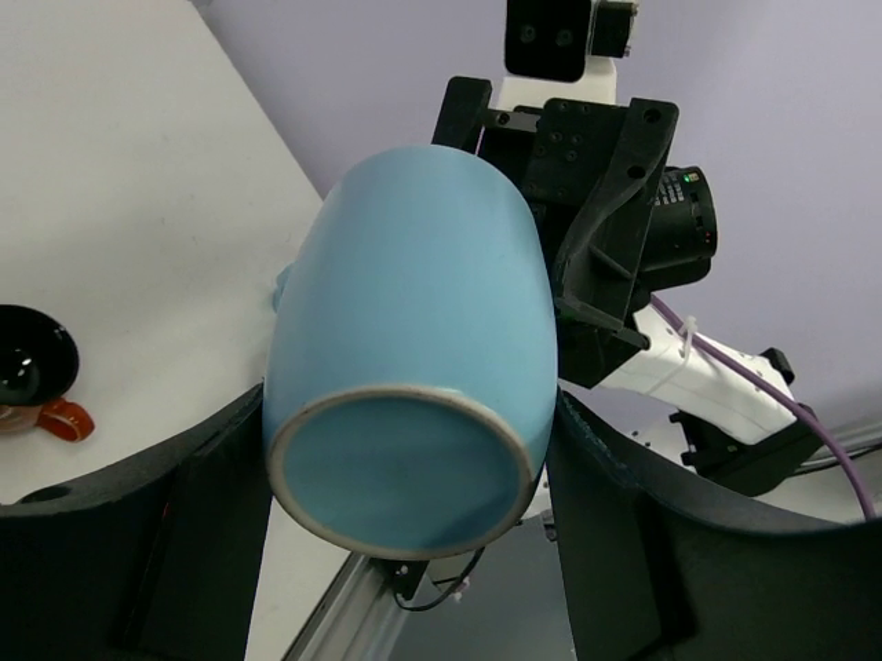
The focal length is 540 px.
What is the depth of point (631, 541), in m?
0.08
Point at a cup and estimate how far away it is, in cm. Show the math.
Pixel: (37, 351)
Edge pixels: (47, 316), (47, 430)
Size in pixels = 430 − 316 = 114 px
Real size ≈ 8.1 cm
Distance from the camera = focal length × real size ÷ size in pixels = 540 × 8.1 ÷ 114 = 38.4 cm
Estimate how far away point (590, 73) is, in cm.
26.6
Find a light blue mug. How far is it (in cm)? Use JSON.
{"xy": [411, 386], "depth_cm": 10.3}
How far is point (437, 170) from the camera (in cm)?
15.4
